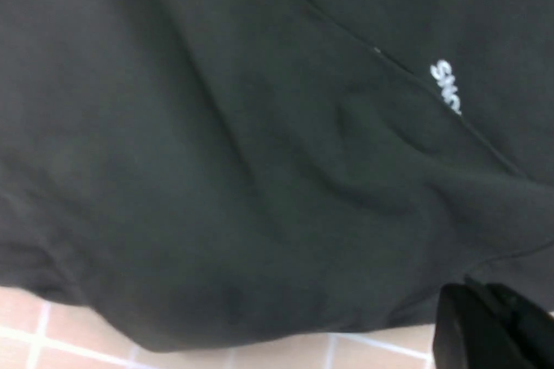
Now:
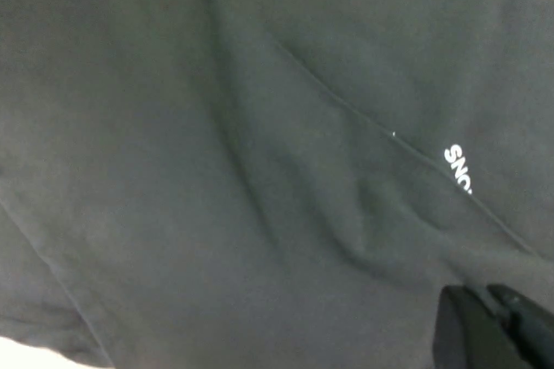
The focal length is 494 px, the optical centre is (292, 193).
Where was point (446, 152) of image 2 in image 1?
[433, 69]
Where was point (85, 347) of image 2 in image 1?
[56, 286]
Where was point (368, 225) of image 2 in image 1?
[350, 151]
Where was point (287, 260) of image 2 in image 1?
[265, 190]
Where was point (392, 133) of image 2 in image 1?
[375, 49]
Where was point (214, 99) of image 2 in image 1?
[179, 14]
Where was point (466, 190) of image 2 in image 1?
[455, 111]
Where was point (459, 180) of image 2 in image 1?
[448, 100]
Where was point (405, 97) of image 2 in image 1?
[390, 8]
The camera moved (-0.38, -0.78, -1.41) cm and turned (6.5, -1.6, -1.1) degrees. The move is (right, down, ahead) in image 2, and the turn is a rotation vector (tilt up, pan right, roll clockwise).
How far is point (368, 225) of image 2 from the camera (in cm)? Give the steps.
In image 1: (350, 151)
Lens distortion: small
With the camera's turn undone = (350, 151) rotated by (-6.5, 1.6, 1.1) degrees = (364, 208)
Disparity in y = 208 - 225 = -17 px
Pixels from centre = 208 - 193 = 15 px
Depth = (focal length * move down - pixels from centre * move ahead) / disparity = (494 * (-0.78) - 15 * (-1.41)) / (-17) = (-385.32 - (-21.15)) / (-17) = -364.17 / (-17) = 21.4 cm
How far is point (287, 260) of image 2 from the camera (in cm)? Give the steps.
In image 1: (265, 190)
Lens distortion: small
With the camera's turn undone = (265, 190) rotated by (-6.5, 1.6, 1.1) degrees = (278, 246)
Disparity in y = 246 - 260 = -14 px
Pixels from centre = 246 - 193 = 53 px
Depth = (focal length * move down - pixels from centre * move ahead) / disparity = (494 * (-0.78) - 53 * (-1.41)) / (-14) = (-385.32 - (-74.73)) / (-14) = -310.59 / (-14) = 22.2 cm
